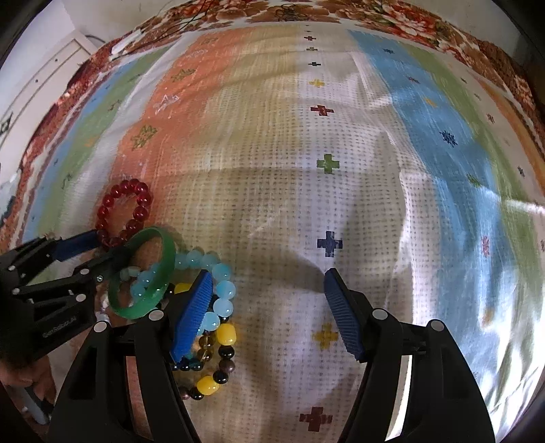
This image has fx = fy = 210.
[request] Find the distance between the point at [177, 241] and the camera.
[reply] Around 13.8 centimetres.
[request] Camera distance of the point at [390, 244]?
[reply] Around 11.4 centimetres.
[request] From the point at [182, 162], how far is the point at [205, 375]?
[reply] Around 16.5 centimetres.
